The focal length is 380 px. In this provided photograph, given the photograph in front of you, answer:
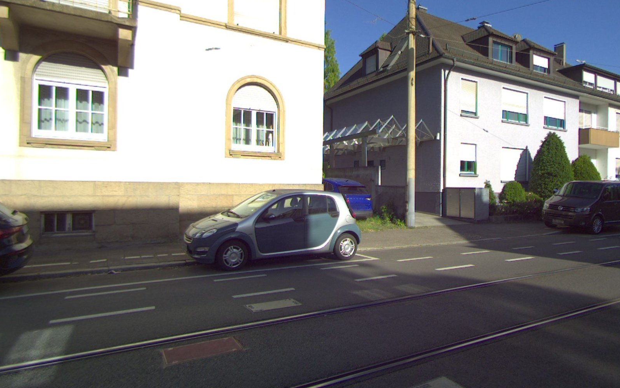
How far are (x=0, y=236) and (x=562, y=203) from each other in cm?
1627

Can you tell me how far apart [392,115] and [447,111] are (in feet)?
11.0

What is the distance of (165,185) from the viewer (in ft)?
32.2

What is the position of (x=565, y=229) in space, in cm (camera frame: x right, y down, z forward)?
(1006, 135, 1445)

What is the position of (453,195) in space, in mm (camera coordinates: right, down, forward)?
(6367, 92, 16552)

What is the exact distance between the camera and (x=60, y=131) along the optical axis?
906 centimetres

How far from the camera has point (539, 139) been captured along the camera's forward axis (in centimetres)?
1888

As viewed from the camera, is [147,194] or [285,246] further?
[147,194]

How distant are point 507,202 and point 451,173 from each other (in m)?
2.96

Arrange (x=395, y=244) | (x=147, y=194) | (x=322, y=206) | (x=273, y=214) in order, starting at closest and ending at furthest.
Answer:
(x=273, y=214) → (x=322, y=206) → (x=147, y=194) → (x=395, y=244)

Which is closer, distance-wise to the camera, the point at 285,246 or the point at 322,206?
the point at 285,246

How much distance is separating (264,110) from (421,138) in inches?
362

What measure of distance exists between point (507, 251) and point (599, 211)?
7665 mm

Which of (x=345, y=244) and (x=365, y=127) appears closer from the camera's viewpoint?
(x=345, y=244)

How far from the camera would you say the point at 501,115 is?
22302 mm

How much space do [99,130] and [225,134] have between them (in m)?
3.02

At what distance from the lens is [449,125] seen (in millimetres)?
17416

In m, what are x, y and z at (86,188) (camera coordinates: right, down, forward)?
(-5.07, -0.12, 9.06)

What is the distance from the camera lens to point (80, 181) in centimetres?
902

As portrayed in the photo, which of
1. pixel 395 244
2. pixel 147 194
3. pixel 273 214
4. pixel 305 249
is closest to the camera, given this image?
pixel 273 214

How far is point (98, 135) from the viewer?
9322 mm

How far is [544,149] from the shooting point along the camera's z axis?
18436mm

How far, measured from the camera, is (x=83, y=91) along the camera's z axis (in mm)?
9589
